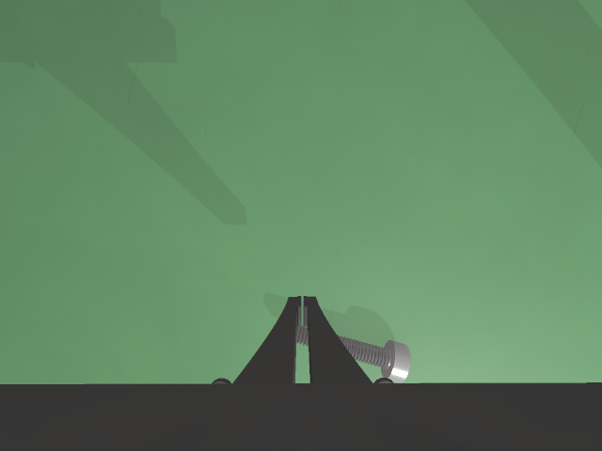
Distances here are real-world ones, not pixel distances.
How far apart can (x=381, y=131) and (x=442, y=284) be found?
0.353 ft

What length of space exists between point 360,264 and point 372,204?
40 mm

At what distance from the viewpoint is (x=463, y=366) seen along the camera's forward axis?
0.193 meters

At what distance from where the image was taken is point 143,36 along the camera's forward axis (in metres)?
0.189

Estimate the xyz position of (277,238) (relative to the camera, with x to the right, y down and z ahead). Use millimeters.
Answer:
(-16, 8, 192)

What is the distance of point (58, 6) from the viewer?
190 millimetres

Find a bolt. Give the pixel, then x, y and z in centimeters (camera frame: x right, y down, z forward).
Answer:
(385, 358), at (5.1, 8.1, 17.8)

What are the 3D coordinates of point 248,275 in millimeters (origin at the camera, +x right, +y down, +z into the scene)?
(-35, 33, 193)

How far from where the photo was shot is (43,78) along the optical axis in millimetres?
192

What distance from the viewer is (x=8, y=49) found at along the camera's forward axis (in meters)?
0.191

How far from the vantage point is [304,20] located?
7.37 inches

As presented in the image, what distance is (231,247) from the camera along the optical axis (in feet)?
0.633

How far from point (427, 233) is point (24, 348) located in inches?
11.03

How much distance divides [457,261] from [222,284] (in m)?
0.155

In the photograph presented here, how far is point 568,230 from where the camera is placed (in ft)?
0.619
